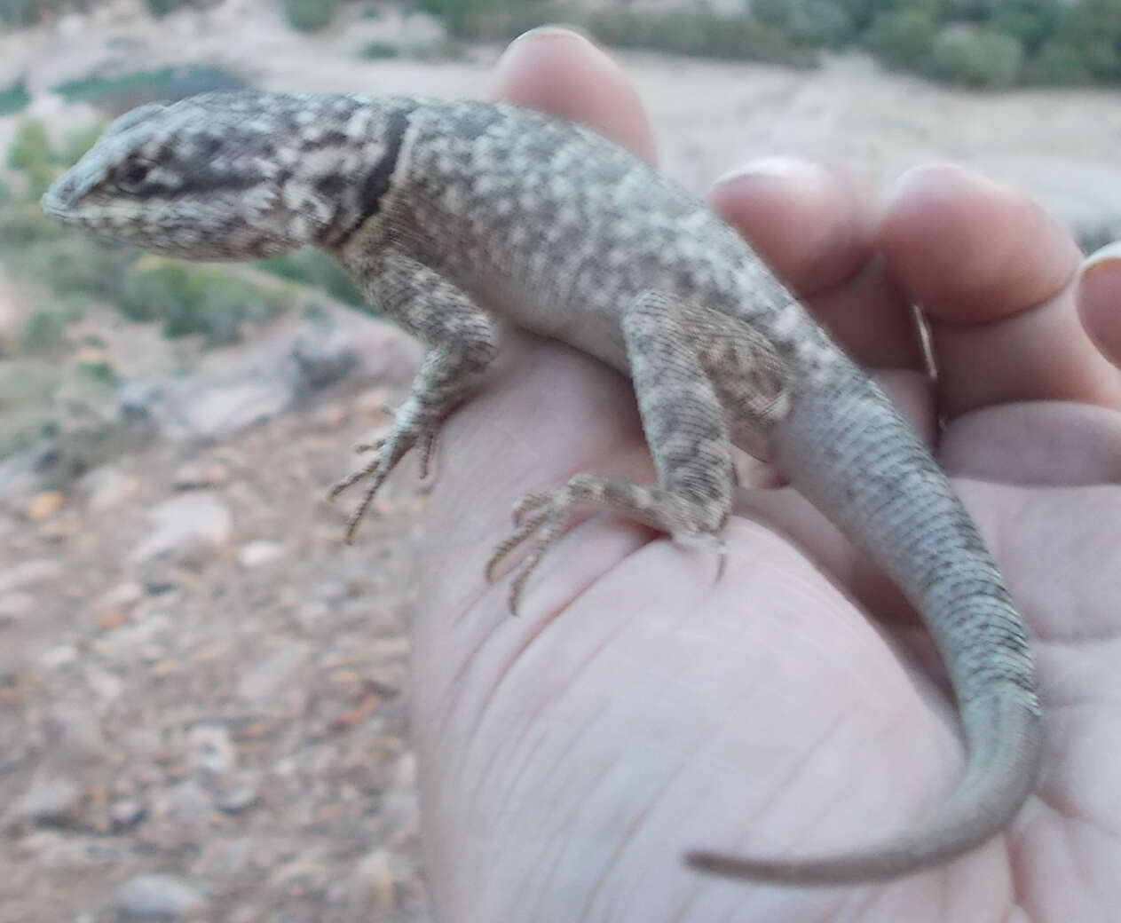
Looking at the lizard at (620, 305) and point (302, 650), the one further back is point (302, 650).
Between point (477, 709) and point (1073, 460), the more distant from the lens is point (1073, 460).
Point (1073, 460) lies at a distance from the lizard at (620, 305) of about 4.1 centimetres.
